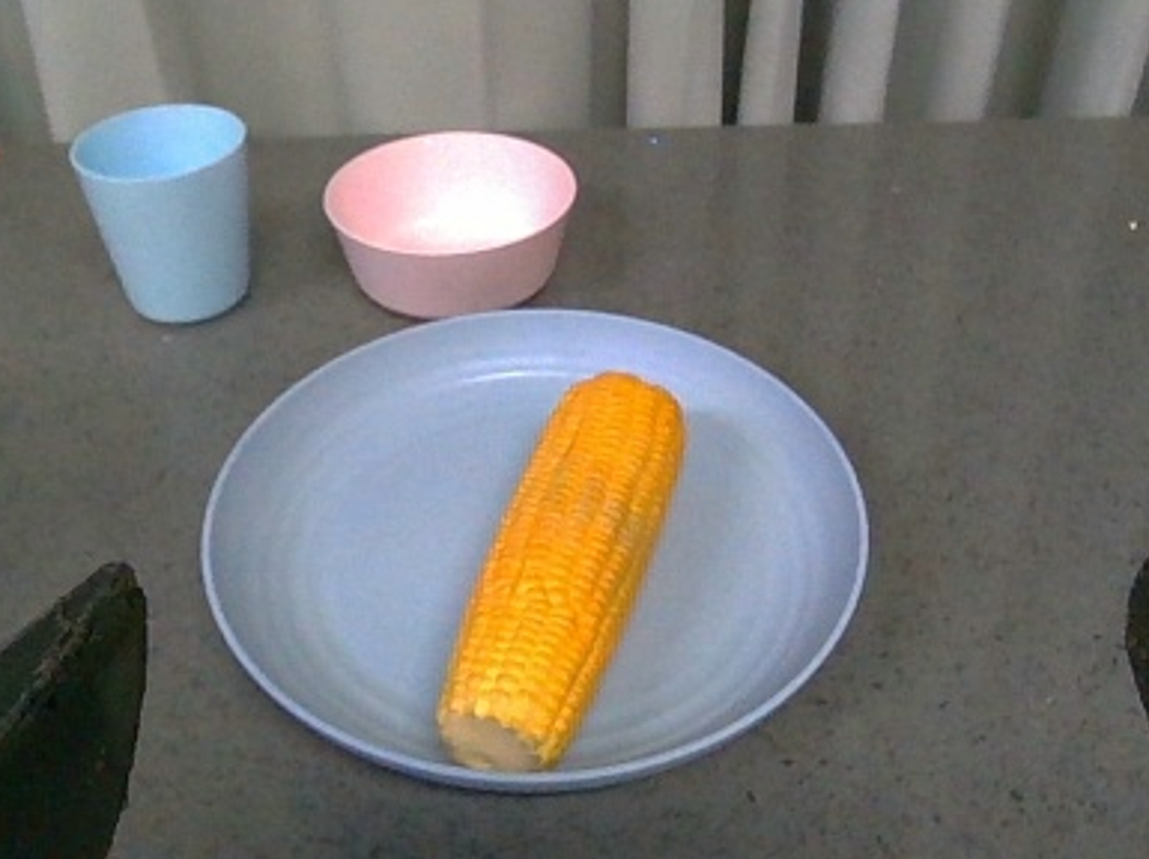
(1) Does nudging the corn toward the left edge of the picture mean closing in on the cup sideways?
Solution: yes
(2) If you cut the photo in half but wanted to keep the cup, which half would you keep, left or right?
Solution: left
